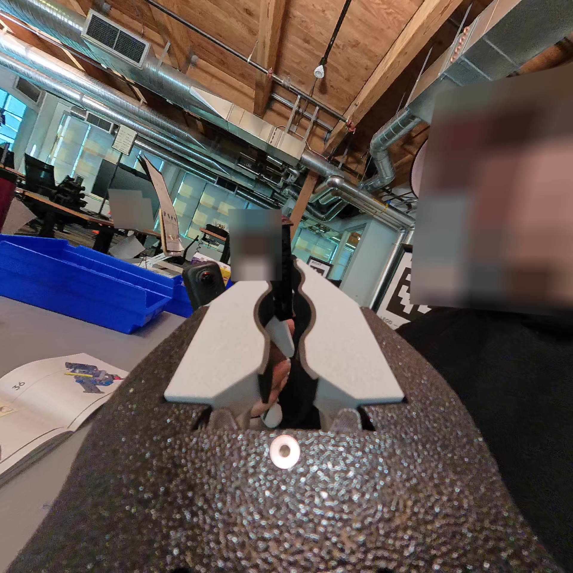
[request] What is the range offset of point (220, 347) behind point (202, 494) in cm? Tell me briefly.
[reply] 3 centimetres more distance.
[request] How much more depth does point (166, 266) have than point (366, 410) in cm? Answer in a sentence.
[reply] My estimate is 154 centimetres.
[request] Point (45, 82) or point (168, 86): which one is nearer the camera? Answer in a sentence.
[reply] I'd say point (168, 86).
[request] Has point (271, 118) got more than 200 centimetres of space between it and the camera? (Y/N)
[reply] Y
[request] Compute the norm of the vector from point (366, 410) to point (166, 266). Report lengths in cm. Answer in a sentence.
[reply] I'd say 176 centimetres.
